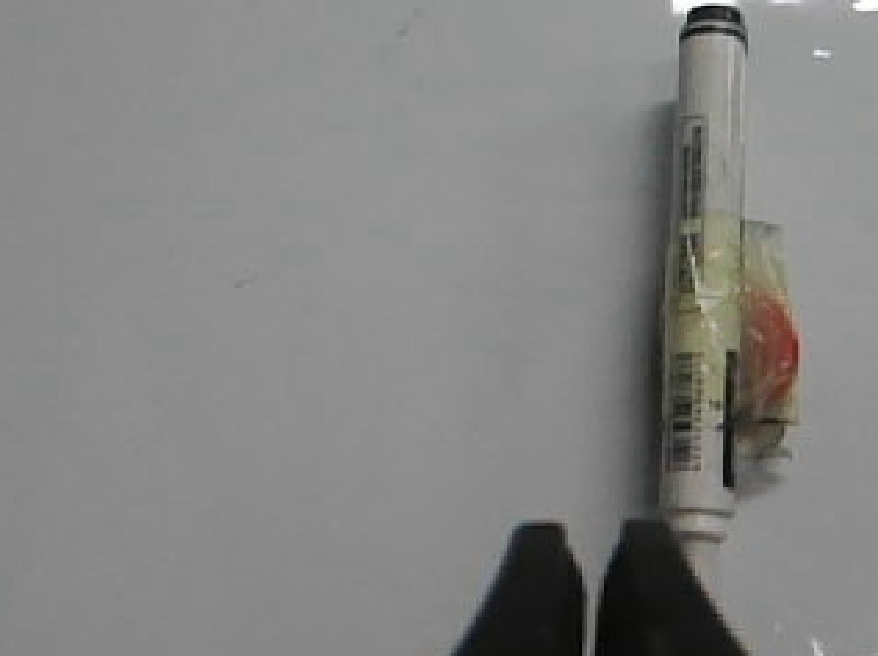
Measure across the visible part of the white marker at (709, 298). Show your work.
True span ~ 1.5 cm
Edges: (666, 297), (738, 299)
Span in pixels = sqrt((738 - 666)**2 + (299 - 297)**2) = 72 px
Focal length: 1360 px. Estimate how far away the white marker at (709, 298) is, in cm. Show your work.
Depth = focal length * true span / span in pixels = 1360 * 1.5 / 72 = 28.3 cm
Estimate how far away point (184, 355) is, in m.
0.297
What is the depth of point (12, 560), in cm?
28.2
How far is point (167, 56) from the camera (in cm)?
32.1
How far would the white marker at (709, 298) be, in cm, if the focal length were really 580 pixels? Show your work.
Depth = focal length * true span / span in pixels = 580 * 1.5 / 72 = 12.1 cm
